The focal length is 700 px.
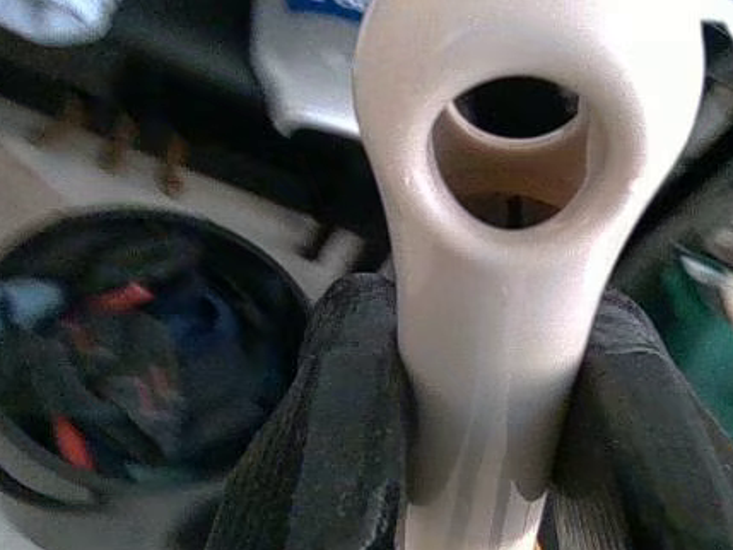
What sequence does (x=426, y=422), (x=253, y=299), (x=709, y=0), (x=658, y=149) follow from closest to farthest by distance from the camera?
1. (x=658, y=149)
2. (x=426, y=422)
3. (x=709, y=0)
4. (x=253, y=299)

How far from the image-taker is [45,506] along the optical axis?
1.796ft

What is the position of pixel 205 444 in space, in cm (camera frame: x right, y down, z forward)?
(-13.6, 14.5, 60.1)

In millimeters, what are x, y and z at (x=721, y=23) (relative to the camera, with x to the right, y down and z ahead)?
(299, -212, 562)

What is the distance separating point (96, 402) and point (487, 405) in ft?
1.810

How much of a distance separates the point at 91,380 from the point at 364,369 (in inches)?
21.86

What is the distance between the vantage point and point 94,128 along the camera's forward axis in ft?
3.503

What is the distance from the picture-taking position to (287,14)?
0.594m

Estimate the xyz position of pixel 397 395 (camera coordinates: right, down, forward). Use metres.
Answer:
(0.003, 0.013, 0.072)

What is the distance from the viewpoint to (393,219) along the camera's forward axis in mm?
65

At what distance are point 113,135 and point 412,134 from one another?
1094mm

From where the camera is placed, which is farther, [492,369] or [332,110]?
[332,110]

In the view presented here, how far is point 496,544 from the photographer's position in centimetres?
9.4

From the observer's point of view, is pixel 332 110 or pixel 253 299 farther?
pixel 253 299

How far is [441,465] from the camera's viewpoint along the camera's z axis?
83 mm

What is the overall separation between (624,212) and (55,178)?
1048mm

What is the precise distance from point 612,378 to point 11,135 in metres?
1.102

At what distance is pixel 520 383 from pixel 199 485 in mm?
548

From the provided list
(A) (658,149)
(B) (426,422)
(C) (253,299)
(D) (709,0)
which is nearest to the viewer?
(A) (658,149)

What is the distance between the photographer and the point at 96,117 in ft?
3.461

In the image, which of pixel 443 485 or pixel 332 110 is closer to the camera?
pixel 443 485

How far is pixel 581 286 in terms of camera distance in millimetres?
65

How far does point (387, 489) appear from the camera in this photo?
60 mm
